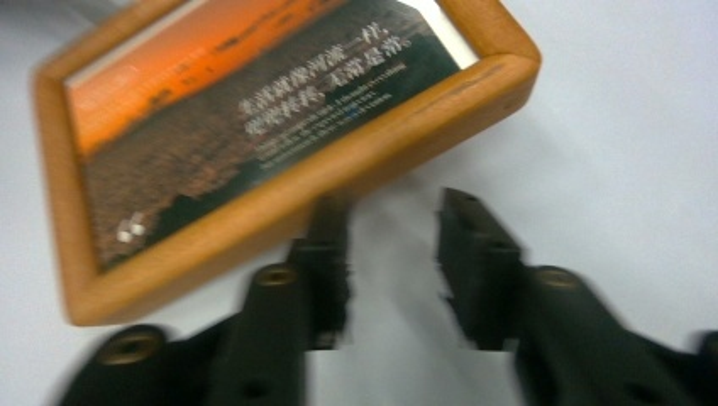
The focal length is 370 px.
What's the range from the camera to the spot at pixel (556, 43)? Report lengths in centimeters. Answer: 18.2
The spot at pixel (703, 114) vs the spot at pixel (236, 164): is the first one farther from the camera? (Y/N) Answer: Y
Where along the depth axis is the spot at pixel (115, 263), counting from the camera? Report lengths in centimeters. Answer: 10.6
What's the distance between the spot at pixel (630, 300) and the spot at pixel (115, 263)? Report lengths in centimeters. Answer: 17.5
